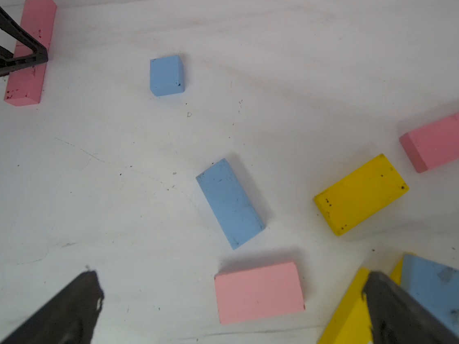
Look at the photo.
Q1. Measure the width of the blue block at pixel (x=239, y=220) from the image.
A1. 0.028 metres

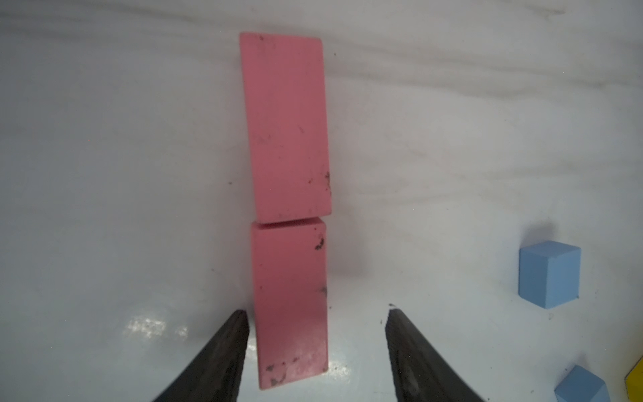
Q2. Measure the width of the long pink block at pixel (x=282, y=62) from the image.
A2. 0.026 metres

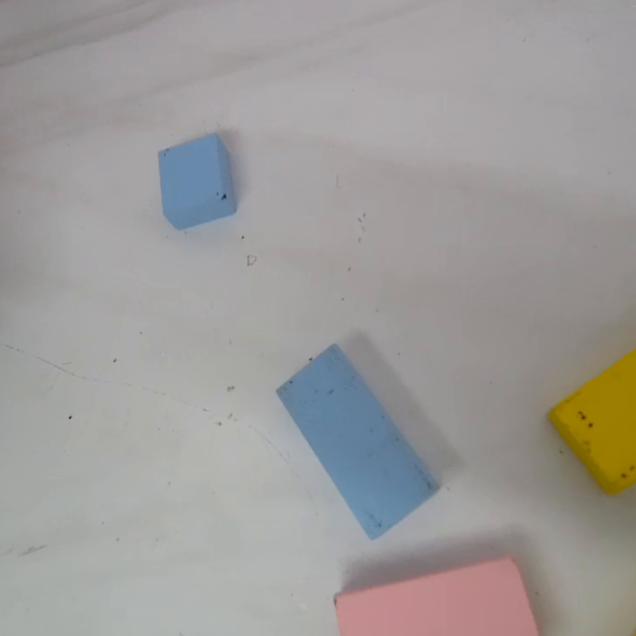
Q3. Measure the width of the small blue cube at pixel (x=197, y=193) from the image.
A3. 0.032 metres

